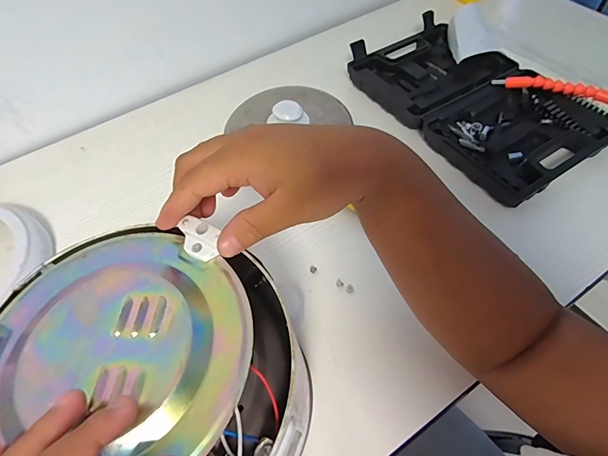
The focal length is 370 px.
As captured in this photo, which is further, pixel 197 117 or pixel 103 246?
pixel 197 117

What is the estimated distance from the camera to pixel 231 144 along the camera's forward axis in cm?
20.7

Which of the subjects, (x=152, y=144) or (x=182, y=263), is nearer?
(x=182, y=263)

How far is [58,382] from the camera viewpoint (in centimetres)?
19.9

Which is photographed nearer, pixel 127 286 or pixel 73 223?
pixel 127 286

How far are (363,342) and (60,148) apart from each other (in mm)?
532

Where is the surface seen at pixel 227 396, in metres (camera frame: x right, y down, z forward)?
(-0.039, 0.087, 0.190)

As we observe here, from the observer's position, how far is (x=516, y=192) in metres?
0.427

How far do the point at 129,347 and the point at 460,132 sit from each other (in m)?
0.477

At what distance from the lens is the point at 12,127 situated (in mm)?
549

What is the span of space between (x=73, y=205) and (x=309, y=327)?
0.362m

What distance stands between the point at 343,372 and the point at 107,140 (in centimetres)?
48.2

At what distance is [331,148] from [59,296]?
18.7 cm

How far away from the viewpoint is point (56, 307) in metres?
0.228

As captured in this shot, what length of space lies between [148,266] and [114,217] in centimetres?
30.5

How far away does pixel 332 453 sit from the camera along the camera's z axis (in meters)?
0.314

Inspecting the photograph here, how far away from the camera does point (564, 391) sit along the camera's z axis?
0.790 ft

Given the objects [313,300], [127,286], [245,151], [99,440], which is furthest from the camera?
[313,300]

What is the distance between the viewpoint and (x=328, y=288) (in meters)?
0.405

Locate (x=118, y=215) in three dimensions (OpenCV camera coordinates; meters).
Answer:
(-0.243, -0.016, 0.500)

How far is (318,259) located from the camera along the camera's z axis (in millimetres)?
423

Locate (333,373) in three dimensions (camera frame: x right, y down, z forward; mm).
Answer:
(29, 140, 351)

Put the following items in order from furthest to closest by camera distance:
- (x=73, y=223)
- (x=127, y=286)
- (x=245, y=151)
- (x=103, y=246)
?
(x=73, y=223)
(x=103, y=246)
(x=127, y=286)
(x=245, y=151)
